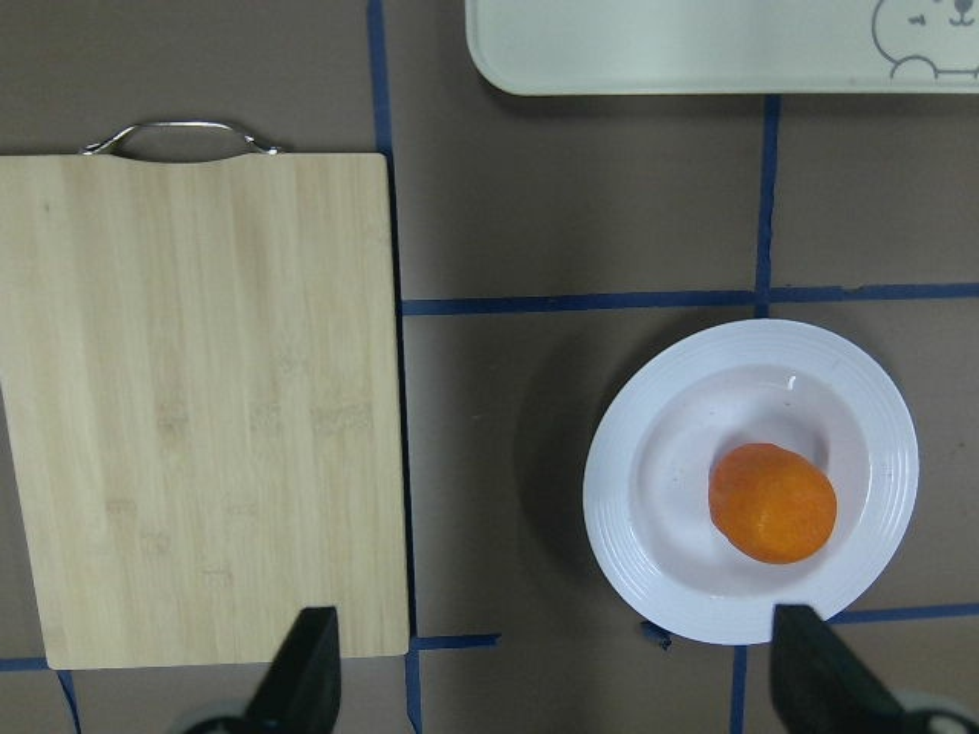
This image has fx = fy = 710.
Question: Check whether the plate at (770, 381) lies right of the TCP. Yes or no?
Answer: Yes.

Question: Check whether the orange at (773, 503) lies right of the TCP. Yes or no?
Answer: Yes.

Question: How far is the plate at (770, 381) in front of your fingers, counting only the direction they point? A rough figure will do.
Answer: 0.31 meters.

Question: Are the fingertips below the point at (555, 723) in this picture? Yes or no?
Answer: No.

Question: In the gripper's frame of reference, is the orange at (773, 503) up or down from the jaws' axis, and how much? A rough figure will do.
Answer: 0.05 meters down.

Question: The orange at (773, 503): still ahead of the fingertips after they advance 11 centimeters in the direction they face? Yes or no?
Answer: Yes.

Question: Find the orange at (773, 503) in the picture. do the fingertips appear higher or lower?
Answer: Lower.

